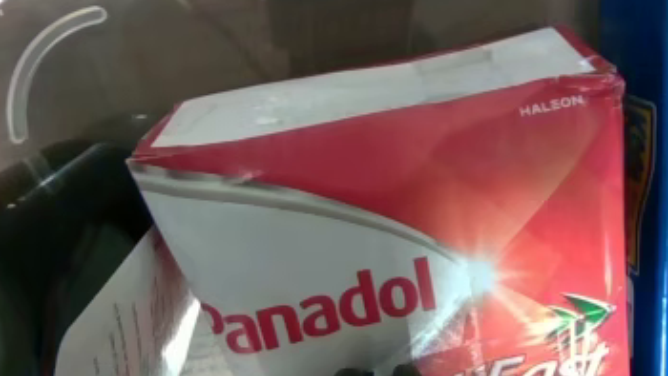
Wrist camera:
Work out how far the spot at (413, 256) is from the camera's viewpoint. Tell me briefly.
It's 88 millimeters away.

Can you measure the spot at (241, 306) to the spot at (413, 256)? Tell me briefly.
The distance is about 26 millimeters.

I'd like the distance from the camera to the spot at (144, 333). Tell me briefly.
Somewhere near 92 millimeters.

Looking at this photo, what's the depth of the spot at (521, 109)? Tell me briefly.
Close to 83 millimeters.

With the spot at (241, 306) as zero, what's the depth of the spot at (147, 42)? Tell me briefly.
By about 26 millimeters.

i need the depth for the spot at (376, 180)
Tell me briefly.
That's 85 millimeters.

